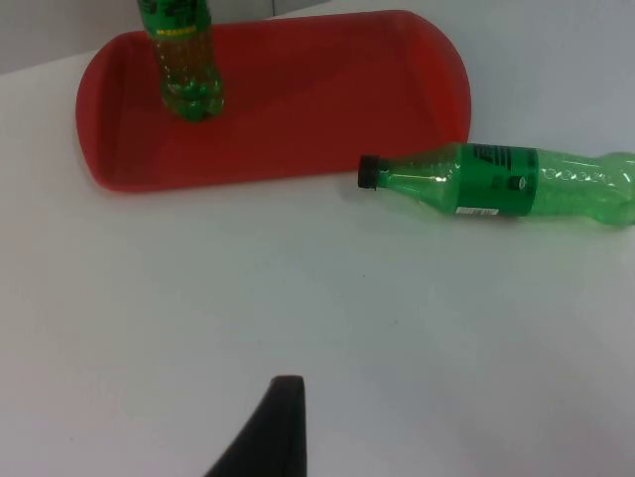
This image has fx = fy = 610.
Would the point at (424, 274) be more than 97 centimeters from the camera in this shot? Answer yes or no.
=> no
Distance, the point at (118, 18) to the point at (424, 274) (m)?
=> 0.463 meters
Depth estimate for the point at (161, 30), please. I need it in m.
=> 0.530 meters
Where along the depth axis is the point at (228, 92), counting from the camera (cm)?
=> 64.0 centimeters
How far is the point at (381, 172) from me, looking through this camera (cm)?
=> 51.4 centimeters
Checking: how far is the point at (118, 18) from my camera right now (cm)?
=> 68.9 centimeters
